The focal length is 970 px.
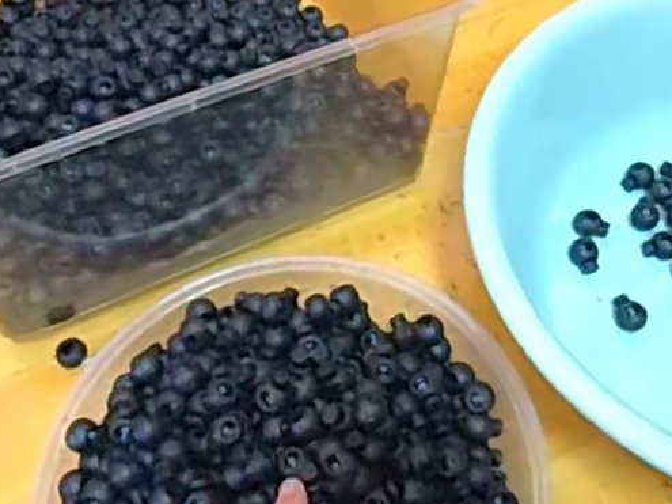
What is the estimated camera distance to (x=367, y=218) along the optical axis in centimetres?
57.3

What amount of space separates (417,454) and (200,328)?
0.410 ft

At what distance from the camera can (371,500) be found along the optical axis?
43.2 cm

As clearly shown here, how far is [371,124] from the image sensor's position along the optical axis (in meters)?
0.555

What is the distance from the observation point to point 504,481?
1.544 feet

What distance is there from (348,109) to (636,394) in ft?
0.734

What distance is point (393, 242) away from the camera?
55.7 centimetres

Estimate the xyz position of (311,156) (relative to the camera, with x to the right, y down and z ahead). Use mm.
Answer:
(-14, -55, 551)

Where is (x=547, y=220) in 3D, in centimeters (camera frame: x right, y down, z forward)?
(11.7, -1.8, 53.4)

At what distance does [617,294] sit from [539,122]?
0.331 ft

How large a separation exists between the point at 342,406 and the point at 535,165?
0.176m

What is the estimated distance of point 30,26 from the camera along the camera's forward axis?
63.3cm

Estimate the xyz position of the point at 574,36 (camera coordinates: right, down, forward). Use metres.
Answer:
(0.132, -0.120, 0.520)

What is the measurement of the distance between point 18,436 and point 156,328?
93 millimetres

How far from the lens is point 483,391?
0.476 meters

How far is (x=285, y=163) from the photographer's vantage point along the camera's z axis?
0.549 meters

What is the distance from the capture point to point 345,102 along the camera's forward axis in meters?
0.572
